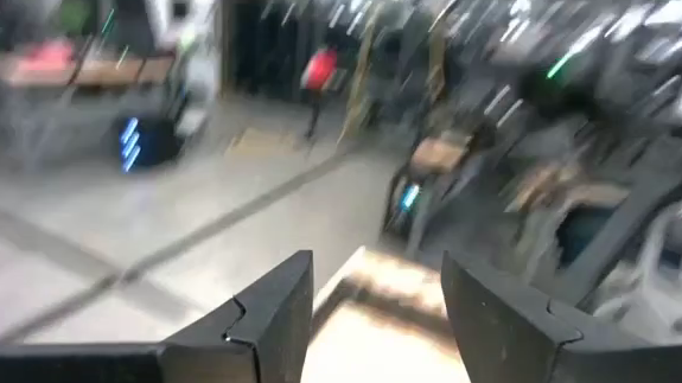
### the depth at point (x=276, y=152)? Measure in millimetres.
4470 millimetres

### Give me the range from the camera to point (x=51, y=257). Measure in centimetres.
216.1 centimetres

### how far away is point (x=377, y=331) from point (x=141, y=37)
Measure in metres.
3.959 metres

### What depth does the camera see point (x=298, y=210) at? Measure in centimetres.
314.7 centimetres

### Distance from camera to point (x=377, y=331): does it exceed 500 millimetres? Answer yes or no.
Yes

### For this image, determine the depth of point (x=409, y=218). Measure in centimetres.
268.3 centimetres

